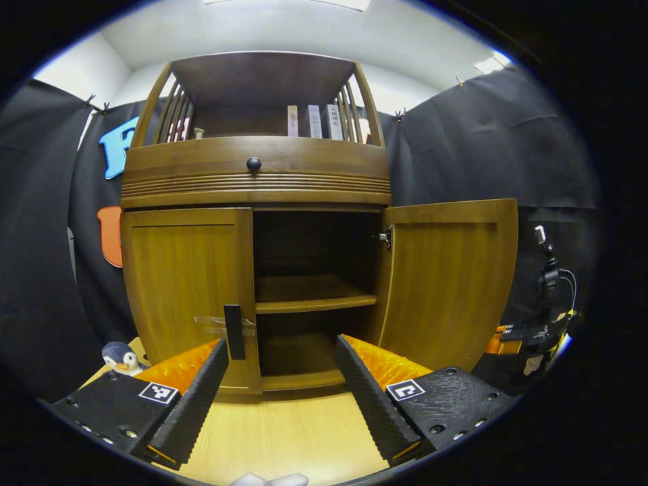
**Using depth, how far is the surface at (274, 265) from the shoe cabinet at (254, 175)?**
42.5 cm

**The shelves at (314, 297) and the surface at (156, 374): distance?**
38.4 cm

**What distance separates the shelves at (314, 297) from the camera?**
44.0 cm

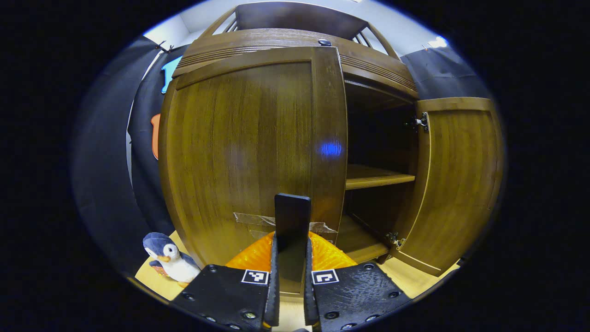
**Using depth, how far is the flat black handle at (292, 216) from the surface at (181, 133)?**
18.3 cm

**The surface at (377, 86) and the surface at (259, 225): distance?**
33.9 cm

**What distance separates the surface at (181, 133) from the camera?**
15.1 cm

